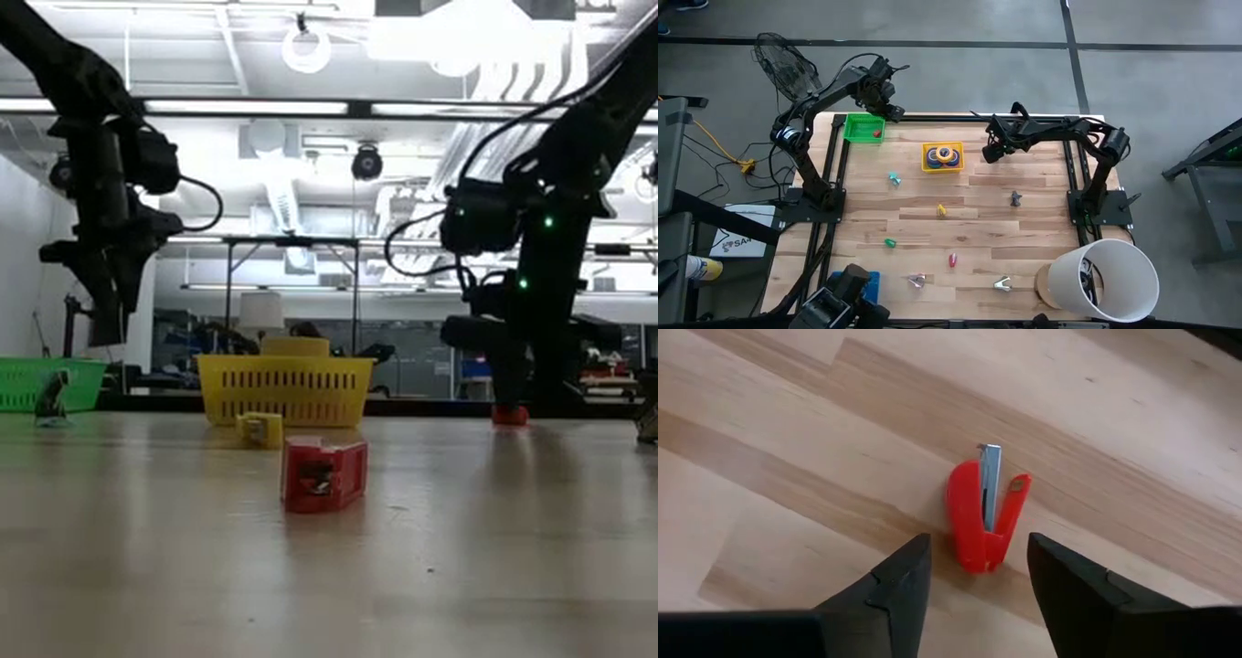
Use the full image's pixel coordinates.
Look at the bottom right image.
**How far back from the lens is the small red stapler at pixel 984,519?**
4.2 inches

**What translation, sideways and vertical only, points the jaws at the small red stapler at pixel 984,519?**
right 0.0 inches / up 0.4 inches

